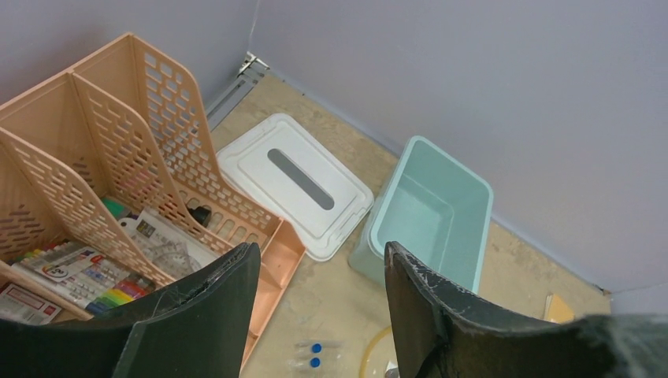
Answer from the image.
- the organizer seen at <105, 131> ahead of fingertips along the approach axis: 227 millimetres
- the organizer seen at <105, 131> sideways distance from gripper: Left by 259 millimetres
